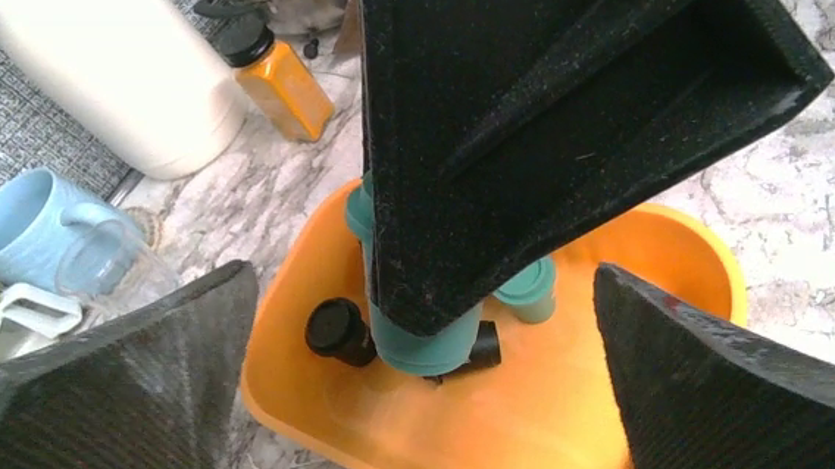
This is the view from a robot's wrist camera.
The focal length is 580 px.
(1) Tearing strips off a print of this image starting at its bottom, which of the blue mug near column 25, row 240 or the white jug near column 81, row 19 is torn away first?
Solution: the blue mug
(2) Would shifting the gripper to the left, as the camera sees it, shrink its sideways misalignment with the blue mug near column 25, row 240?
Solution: yes
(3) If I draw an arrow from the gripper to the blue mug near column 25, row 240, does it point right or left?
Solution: left
